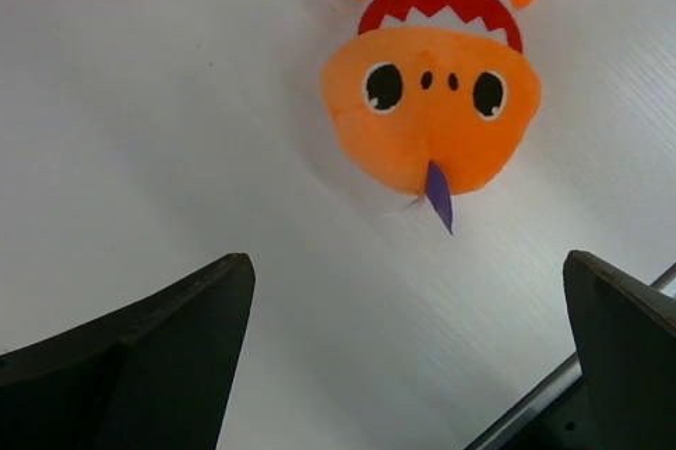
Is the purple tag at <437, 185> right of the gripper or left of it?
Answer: right
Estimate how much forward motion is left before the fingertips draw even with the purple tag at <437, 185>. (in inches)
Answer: 3.8
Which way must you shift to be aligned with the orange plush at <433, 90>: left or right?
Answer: right
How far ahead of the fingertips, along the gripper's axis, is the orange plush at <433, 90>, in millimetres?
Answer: 121
